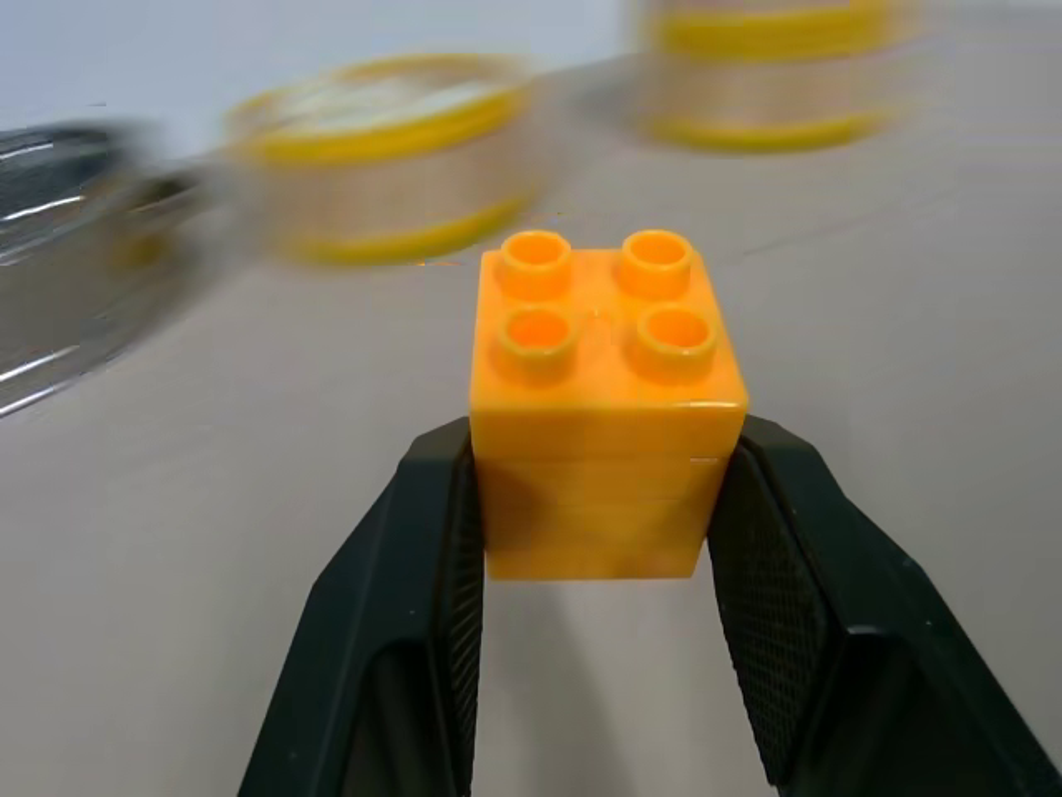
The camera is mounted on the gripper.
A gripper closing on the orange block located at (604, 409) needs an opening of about 31 millimetres.
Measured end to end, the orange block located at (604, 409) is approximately 47 millimetres.
